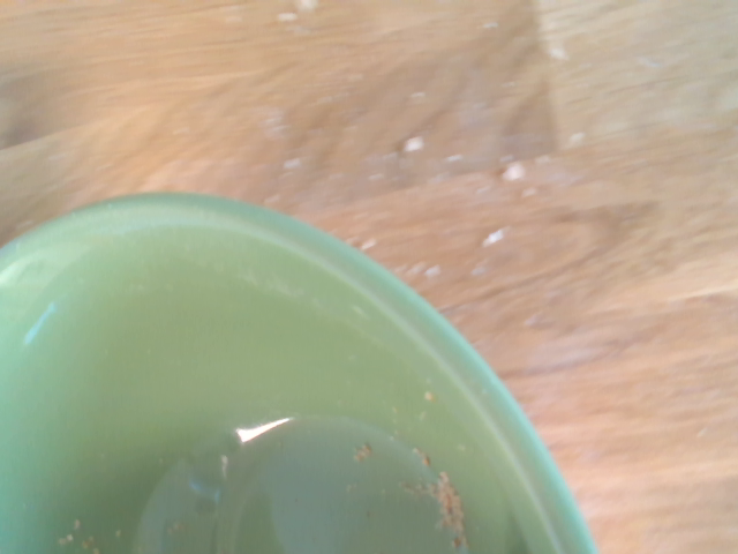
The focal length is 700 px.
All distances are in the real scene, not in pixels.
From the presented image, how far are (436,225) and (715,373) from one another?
0.090 metres

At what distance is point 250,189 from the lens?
23.6 centimetres

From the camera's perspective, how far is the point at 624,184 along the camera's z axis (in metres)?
0.206

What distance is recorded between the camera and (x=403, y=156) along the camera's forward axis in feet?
0.732

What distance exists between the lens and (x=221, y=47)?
24.1 centimetres

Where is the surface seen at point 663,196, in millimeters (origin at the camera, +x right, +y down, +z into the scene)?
(84, -21, 203)

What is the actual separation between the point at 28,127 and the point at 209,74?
0.074 meters

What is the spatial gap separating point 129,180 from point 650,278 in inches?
6.87

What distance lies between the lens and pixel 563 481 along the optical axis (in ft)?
0.667

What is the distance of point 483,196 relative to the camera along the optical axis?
21.6 cm

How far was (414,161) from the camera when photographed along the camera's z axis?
22.2 centimetres

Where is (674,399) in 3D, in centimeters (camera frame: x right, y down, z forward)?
(8.6, 3.7, 19.9)

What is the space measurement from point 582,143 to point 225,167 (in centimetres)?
11.7

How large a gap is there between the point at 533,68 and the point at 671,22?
1.59 inches

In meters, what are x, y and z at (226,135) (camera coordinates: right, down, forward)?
(-0.049, -0.046, 0.239)

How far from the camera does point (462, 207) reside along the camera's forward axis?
0.217 metres

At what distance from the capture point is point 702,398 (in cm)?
19.7

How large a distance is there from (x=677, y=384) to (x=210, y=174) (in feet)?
0.528
